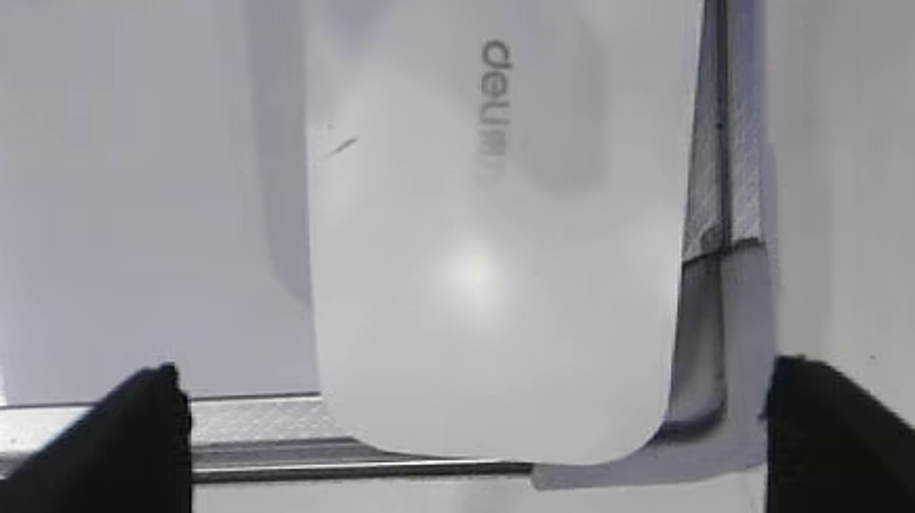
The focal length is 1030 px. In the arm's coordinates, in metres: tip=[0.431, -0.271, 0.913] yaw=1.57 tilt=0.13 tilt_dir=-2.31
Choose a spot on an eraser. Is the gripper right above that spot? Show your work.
Eraser: pixel (499, 104)
Where the gripper would land: (499, 250)
Gap right in the picture ≈ 0.000 m
Gap up in the picture ≈ 0.025 m
Picture right, in the arm's axes = (cos(yaw), sin(yaw)) = (cos(1.57), sin(1.57)) = (0.001, 1.000)
Picture up, in the arm's axes = (-sin(yaw), cos(yaw)) = (-1.000, 0.001)
Move = gap right × picture right + gap up × picture up = 0.000 × (0.001, 1.000) + 0.025 × (-1.000, 0.001) = (-0.025, 0.000) m
Target = tip + move = (0.431, -0.271) + (-0.025, 0.000) = (0.406, -0.271) m
Length of the move = √((-0.025)² + 0.000²) = 0.025 m
Lined up (within 0.02 m)? 0.025 ≥ 0.02, so no
